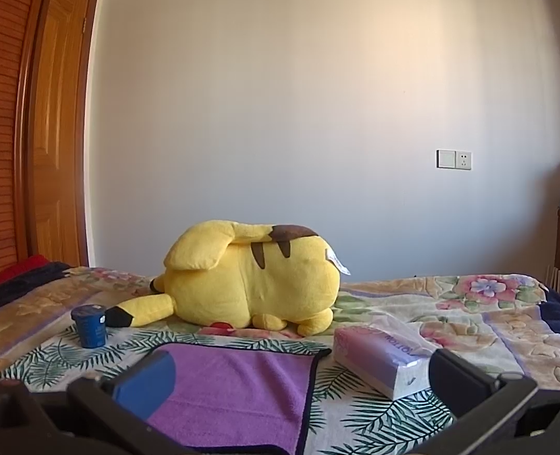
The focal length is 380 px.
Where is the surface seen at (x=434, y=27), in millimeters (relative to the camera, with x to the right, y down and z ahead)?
(691, -943, 1504)

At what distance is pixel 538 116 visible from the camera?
1443 mm

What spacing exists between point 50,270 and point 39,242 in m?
0.731

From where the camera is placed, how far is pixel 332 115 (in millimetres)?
1639

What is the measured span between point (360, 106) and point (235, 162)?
614 mm

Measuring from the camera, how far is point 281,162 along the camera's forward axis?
1.703m

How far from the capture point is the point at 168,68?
68.69 inches

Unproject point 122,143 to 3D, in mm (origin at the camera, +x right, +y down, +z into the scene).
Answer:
(-809, -440, 1829)

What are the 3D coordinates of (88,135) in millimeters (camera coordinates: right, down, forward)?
(-1033, -509, 1857)

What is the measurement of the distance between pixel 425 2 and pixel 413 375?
5.627ft

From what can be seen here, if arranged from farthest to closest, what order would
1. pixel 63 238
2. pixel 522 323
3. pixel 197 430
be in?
pixel 63 238 > pixel 522 323 > pixel 197 430

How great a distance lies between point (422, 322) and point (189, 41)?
1.661 metres

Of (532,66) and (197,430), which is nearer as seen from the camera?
(197,430)

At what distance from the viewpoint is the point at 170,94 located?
1.759m

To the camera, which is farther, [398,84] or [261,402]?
[398,84]

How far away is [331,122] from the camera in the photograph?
164.2 centimetres

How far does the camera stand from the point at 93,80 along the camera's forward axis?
5.989ft

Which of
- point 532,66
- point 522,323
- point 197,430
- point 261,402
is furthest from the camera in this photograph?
point 532,66

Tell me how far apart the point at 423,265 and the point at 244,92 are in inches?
44.35

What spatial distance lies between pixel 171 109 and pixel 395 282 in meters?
1.363

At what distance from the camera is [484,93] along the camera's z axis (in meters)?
1.493

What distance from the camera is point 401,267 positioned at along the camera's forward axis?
5.421 feet

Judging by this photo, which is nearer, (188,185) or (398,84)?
(398,84)
